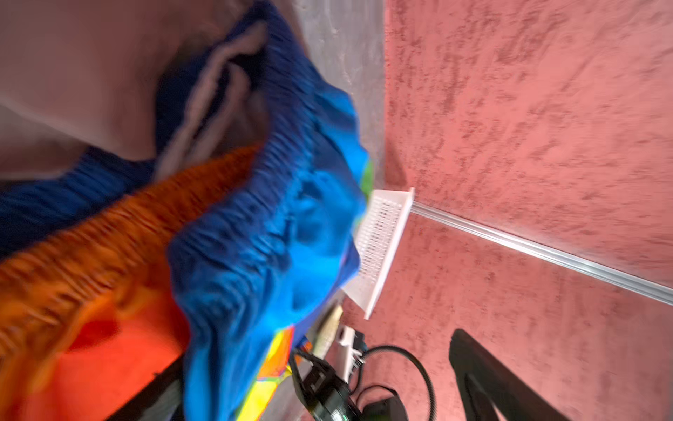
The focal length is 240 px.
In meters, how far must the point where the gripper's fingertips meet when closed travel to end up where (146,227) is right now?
0.089

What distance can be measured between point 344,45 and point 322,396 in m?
0.470

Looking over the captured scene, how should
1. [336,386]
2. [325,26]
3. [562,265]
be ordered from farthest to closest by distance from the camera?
[562,265] > [336,386] > [325,26]

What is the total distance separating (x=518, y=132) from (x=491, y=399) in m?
0.524

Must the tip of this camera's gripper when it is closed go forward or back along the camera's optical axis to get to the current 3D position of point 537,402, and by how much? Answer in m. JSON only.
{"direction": "back", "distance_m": 0.033}

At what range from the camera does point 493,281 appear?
2.691ft

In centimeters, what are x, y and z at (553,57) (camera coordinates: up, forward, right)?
(19.7, 32.8, 30.6)

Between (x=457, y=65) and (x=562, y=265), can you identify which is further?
(x=562, y=265)

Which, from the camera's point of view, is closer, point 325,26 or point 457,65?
point 325,26

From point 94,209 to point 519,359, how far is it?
3.378ft

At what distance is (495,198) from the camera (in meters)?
0.674

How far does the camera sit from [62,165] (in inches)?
3.69

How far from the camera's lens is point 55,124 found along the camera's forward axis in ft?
0.286

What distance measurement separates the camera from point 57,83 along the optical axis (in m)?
0.086

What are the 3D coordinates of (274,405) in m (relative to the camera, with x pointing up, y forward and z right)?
(-0.370, 0.477, -0.120)

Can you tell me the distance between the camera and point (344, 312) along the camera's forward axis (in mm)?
881

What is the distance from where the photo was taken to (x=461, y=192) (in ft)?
2.369

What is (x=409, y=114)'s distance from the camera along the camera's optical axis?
54.4 cm

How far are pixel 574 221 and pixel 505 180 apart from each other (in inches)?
8.61

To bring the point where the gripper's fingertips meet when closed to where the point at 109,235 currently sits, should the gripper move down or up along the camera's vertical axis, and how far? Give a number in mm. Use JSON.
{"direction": "up", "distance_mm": 41}

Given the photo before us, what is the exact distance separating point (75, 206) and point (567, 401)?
110.9 cm

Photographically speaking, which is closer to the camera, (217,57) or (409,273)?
(217,57)

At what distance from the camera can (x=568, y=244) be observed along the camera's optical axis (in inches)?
27.93

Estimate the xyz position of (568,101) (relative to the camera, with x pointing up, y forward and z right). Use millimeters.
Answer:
(156, 366, 364)

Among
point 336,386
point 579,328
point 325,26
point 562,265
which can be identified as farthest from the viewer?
point 562,265

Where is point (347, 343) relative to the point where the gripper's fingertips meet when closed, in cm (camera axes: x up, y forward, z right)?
(-18.0, 33.9, 2.6)

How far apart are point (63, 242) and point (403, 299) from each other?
897mm
